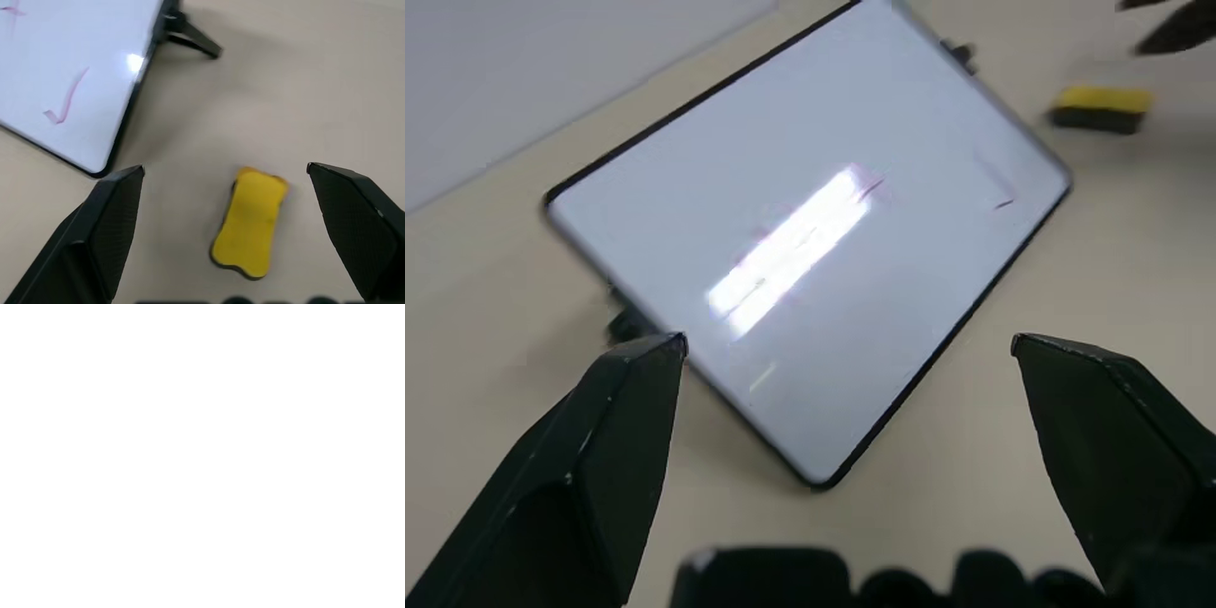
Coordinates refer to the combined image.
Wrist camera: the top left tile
width (the eraser at 251,222) (cm): 3.2
the eraser at 251,222 long side (cm): 6.5
the eraser at 251,222 depth from viewpoint (cm): 15.8
